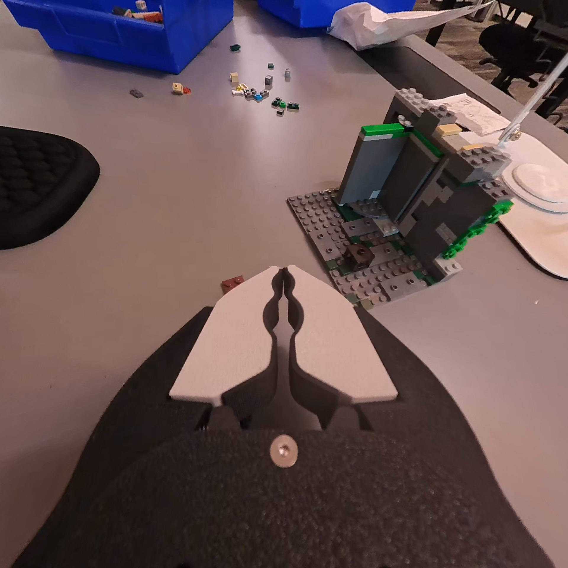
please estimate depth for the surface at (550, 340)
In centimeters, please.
About 18.2 cm
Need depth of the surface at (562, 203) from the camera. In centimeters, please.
About 25.5 cm
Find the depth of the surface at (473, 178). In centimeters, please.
About 14.1 cm
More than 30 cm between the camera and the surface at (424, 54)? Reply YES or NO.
YES
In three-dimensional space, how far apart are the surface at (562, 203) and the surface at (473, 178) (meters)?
About 0.220 m
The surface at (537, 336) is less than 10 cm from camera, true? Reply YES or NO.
NO
